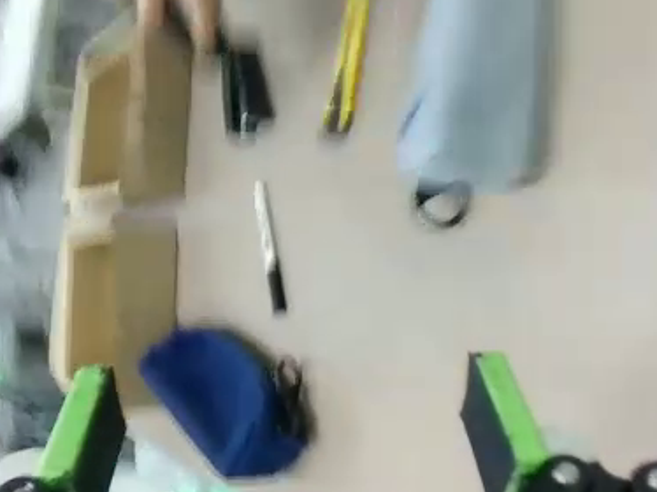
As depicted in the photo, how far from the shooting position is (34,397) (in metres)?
2.346

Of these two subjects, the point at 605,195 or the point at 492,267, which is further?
the point at 492,267

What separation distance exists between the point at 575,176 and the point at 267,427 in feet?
1.081

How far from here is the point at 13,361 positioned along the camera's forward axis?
2.313 m

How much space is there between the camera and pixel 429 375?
46.4 centimetres

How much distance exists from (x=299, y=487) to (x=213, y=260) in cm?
27.7

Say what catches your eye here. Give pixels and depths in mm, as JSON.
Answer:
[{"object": "navy pouch", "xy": [223, 399], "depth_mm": 596}]

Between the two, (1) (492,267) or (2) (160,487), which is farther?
(2) (160,487)

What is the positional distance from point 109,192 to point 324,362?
36.7cm

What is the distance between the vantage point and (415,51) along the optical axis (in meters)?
0.497

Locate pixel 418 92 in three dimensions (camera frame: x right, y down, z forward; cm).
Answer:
(5.6, -9.3, 37.6)

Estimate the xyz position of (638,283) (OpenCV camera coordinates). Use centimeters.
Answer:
(18.4, 2.4, 34.6)

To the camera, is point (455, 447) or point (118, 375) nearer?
point (455, 447)

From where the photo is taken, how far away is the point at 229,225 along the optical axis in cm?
69.3

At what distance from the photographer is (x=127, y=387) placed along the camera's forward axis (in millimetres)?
723

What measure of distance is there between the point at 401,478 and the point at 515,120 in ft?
0.922

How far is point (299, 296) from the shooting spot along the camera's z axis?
591 mm

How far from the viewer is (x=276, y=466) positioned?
0.557 metres
